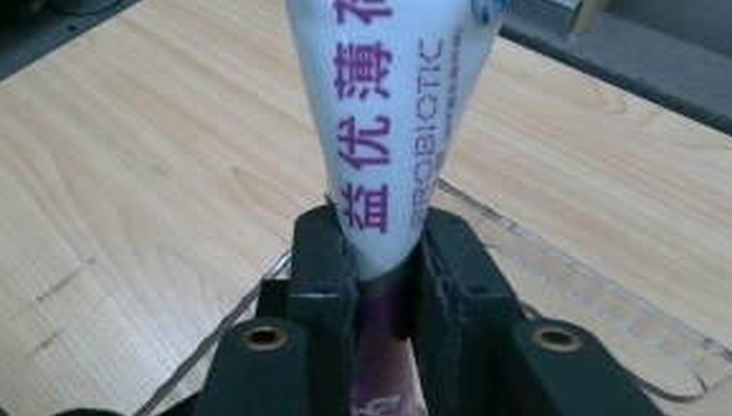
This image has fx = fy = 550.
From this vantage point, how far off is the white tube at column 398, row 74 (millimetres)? It's roughly 72 mm from the lens.
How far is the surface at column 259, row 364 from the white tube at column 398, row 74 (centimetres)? About 4.0 cm.
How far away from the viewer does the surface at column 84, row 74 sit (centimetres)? Looks like 32.1 cm.
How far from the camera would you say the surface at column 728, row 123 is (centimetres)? The surface at column 728, row 123 sits about 116.8 cm away.
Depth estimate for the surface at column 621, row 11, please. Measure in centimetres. The camera is 139.2 cm from the surface at column 621, row 11.
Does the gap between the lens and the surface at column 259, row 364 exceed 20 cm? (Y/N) N
